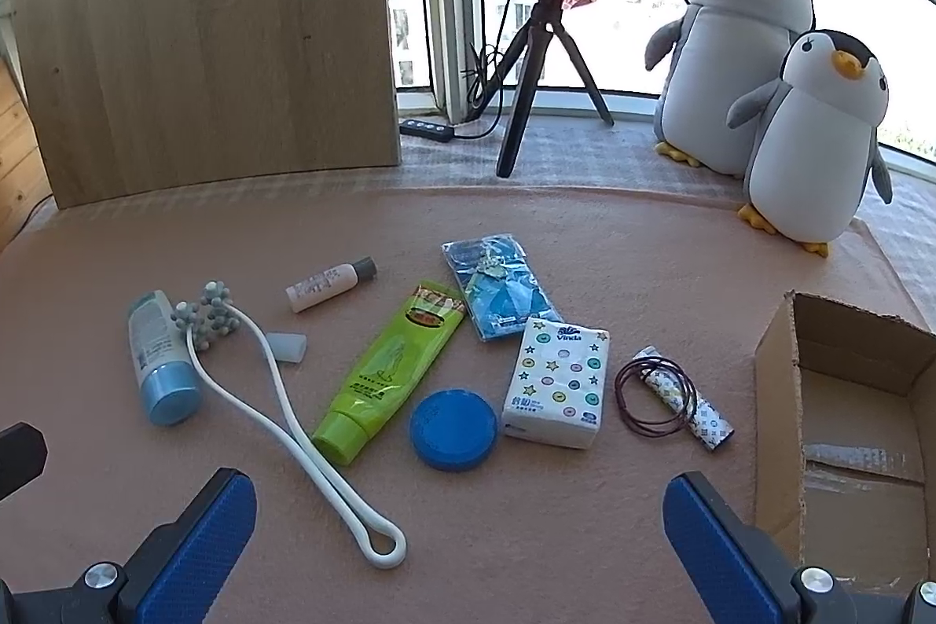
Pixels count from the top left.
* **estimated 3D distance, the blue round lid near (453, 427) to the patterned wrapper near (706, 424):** 15.5 centimetres.
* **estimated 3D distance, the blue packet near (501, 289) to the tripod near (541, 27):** 28.4 centimetres.
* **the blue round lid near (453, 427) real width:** 5.0 centimetres.
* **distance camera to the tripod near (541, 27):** 40.9 centimetres.
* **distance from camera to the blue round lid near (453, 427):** 27.5 centimetres.
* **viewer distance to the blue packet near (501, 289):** 35.2 centimetres.
